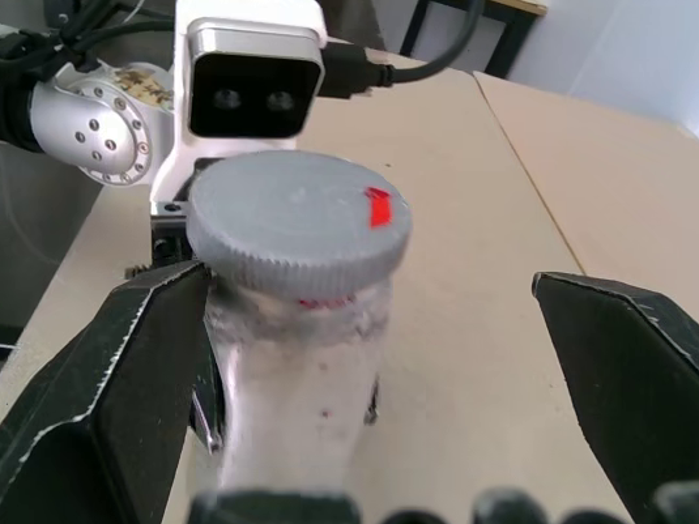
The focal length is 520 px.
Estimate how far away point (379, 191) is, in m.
0.121
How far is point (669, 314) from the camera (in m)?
0.071
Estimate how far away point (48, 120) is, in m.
0.260
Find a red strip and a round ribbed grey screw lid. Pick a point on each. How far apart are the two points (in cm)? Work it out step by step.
Red strip: pixel (382, 199), depth ≈ 11.7 cm
Round ribbed grey screw lid: pixel (292, 224), depth ≈ 10.5 cm
Gap across the image ≈ 2.0 cm
Depth gap = 11.7 − 10.5 = 1.2 cm
Straight-line distance = √(gap across the image² + depth gap²) = √(2.0² + 1.2²) = 2.3 cm
